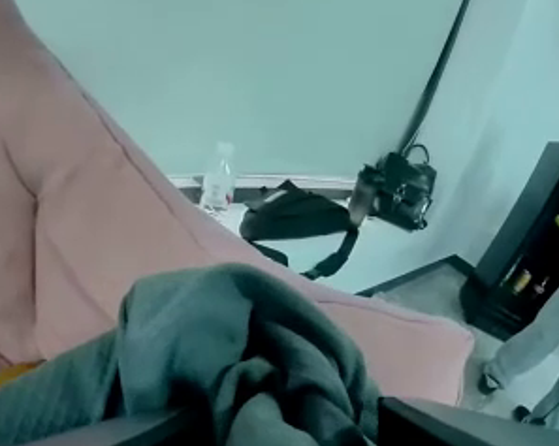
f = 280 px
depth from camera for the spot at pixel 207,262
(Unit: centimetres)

22.6 cm

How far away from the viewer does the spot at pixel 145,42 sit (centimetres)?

47.3 cm

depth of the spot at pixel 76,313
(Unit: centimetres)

17.4 cm

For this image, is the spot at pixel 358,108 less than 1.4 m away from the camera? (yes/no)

yes

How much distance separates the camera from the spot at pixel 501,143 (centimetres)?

127.9 cm

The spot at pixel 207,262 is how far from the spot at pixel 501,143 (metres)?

1.682 m

